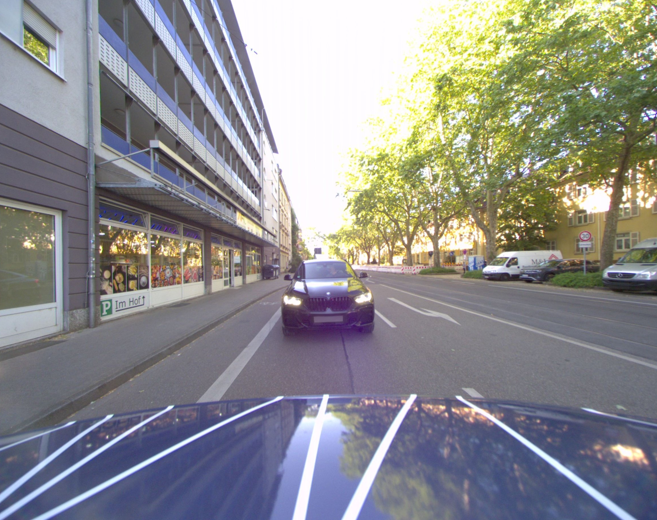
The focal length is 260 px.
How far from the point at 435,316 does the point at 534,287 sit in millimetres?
13082

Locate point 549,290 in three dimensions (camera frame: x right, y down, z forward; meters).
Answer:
(12.69, 1.76, 14.92)

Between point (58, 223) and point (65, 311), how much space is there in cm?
173

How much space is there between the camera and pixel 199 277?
37.0 ft

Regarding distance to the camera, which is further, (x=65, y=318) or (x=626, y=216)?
(x=626, y=216)

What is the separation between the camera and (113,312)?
6.45 m

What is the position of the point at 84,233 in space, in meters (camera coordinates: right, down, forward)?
(-5.19, -0.56, 5.47)

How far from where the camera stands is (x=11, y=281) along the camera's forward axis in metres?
4.32

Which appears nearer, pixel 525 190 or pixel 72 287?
pixel 72 287

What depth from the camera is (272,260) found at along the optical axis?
3034 centimetres

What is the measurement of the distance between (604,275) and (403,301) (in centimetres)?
1034

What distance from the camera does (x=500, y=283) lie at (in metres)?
19.7

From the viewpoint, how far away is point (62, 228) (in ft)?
16.7

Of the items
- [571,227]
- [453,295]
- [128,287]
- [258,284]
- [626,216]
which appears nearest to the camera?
[128,287]

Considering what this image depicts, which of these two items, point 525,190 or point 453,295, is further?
point 525,190

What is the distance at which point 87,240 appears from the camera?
5.49 meters

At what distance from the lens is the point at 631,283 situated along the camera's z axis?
11325 millimetres

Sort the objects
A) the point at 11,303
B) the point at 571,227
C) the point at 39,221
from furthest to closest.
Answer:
the point at 571,227 > the point at 39,221 > the point at 11,303

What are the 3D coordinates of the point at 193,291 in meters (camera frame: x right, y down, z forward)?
(-5.62, 1.33, 10.67)

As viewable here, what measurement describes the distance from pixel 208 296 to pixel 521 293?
1511cm

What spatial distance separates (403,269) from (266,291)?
1072 inches

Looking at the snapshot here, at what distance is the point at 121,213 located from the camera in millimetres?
6992

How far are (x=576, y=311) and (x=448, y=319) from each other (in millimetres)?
4355
